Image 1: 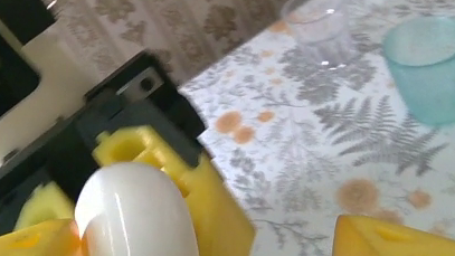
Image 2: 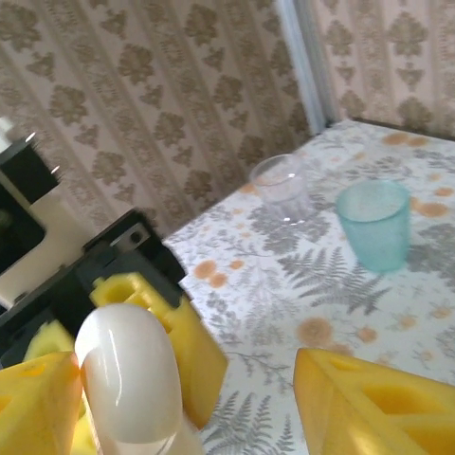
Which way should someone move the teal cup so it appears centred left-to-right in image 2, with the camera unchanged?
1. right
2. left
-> 2
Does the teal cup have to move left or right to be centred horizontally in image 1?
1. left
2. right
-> 1
